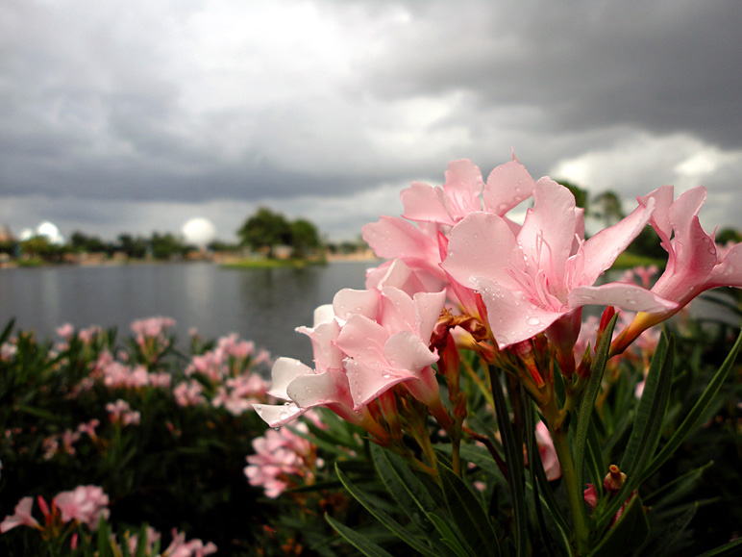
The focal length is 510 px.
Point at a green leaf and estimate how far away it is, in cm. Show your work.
Pixel: (643, 429)
Opposite edges: (599, 529), (674, 342)
Size in pixels = √((674 - 599)² + (529 - 342)²) = 201 px
Real size ≈ 5.1 cm
Distance = focal length · real size / size in pixels = 510 · 5.1 / 201 = 12.9 cm
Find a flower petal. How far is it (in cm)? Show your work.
Pixel: (620, 297)
Opposite edges: (569, 293), (677, 304)
Size in pixels = √((677 - 569)² + (304 - 293)²) = 109 px
Real size ≈ 2.1 cm
Distance = focal length · real size / size in pixels = 510 · 2.1 / 109 = 9.8 cm
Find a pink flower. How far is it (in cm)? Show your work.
Pixel: (543, 266)
Opposite edges: (443, 265), (674, 305)
Size in pixels = √((674 - 443)² + (305 - 265)²) = 234 px
Real size ≈ 5.3 cm
Distance = focal length · real size / size in pixels = 510 · 5.3 / 234 = 11.6 cm
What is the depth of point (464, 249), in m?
0.114
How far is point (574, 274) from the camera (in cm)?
11.5
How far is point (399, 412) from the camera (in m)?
0.138
